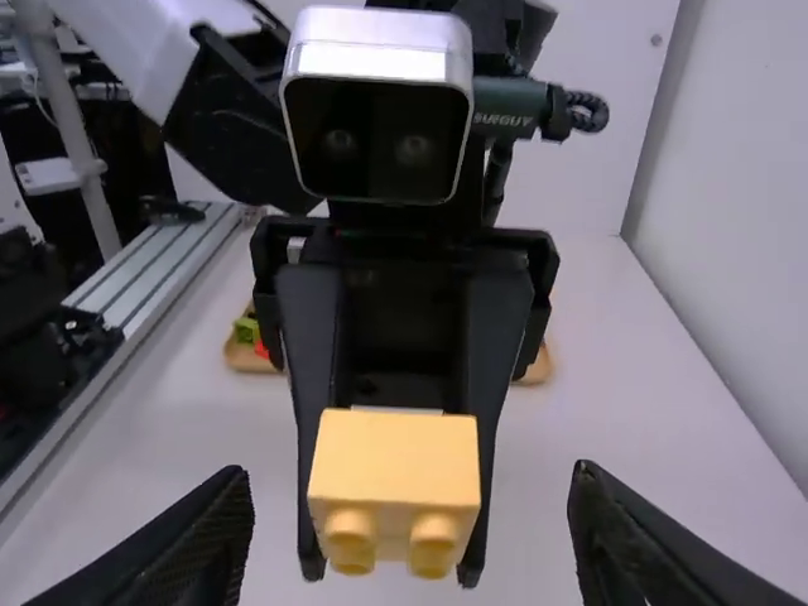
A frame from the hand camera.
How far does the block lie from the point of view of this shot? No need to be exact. Somewhere near 9 cm.
